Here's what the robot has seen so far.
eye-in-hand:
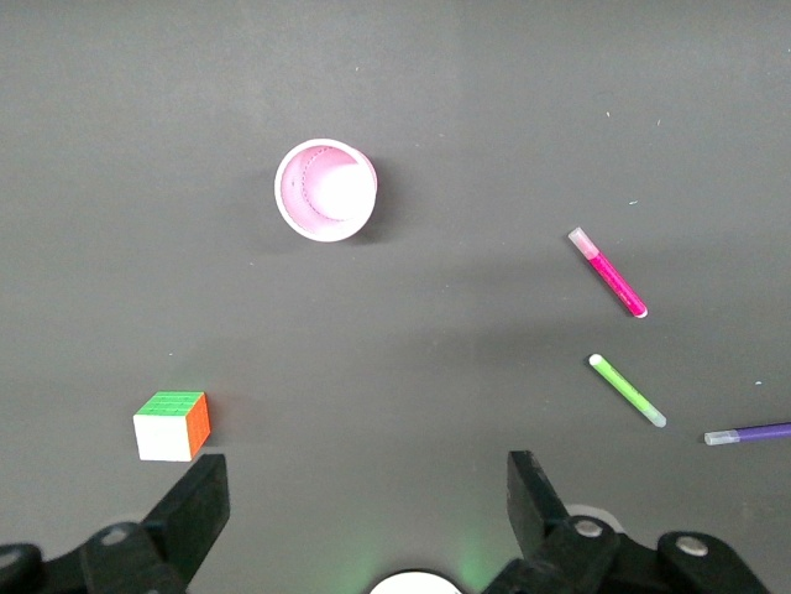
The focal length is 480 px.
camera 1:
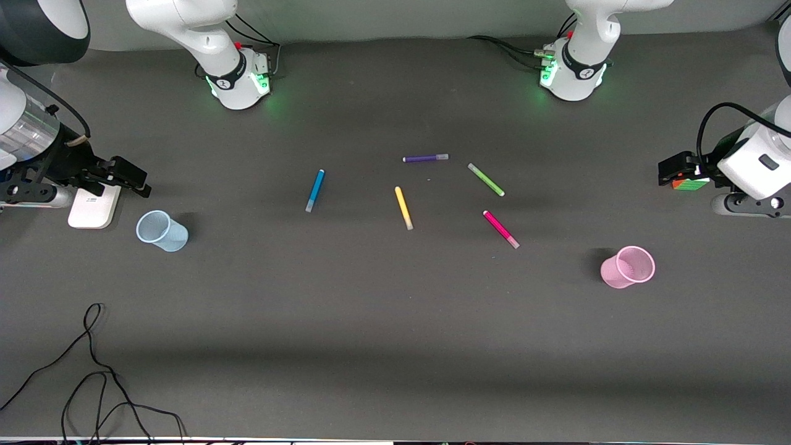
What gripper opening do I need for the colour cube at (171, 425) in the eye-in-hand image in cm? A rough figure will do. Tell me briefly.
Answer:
The breadth of the colour cube at (171, 425) in the eye-in-hand image is about 9 cm.
